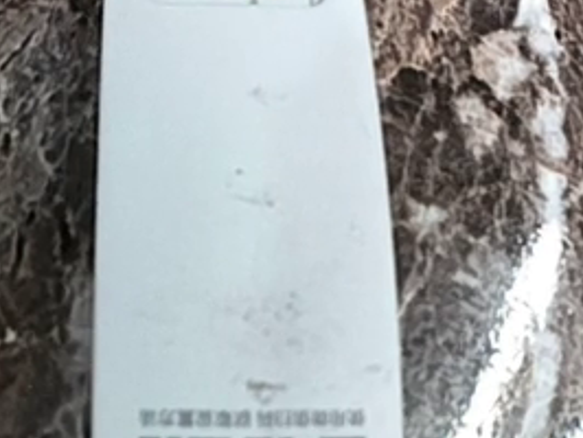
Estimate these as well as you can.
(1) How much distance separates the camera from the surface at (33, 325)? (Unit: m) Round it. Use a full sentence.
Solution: Seen from the camera, the surface at (33, 325) lies at a depth of 0.10 m.
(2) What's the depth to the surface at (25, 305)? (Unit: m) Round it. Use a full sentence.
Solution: The depth of the surface at (25, 305) is 0.10 m.
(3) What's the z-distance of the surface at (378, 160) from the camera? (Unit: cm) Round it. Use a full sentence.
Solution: The surface at (378, 160) lies at roughly 9 cm from the camera.
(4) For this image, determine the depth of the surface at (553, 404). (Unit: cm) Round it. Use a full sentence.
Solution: The distance between the lens and the surface at (553, 404) is 11 cm.
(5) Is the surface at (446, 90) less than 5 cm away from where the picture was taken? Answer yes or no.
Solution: no
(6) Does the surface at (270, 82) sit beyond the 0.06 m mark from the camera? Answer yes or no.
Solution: yes
